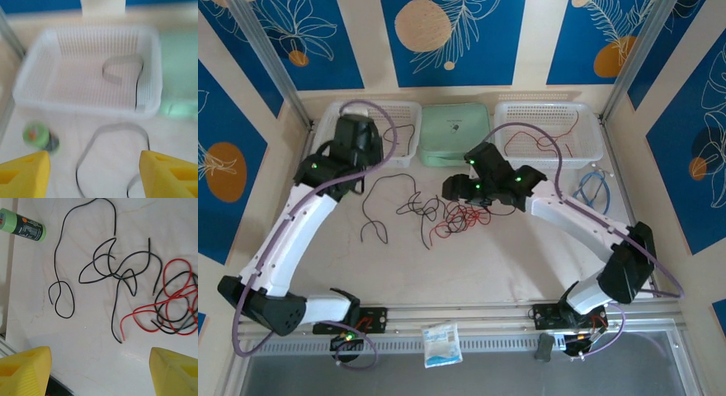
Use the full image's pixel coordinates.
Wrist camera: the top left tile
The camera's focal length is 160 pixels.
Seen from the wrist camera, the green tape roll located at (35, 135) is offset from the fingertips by 11.8 cm left.
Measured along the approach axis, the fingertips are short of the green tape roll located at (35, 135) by 19.7 cm.
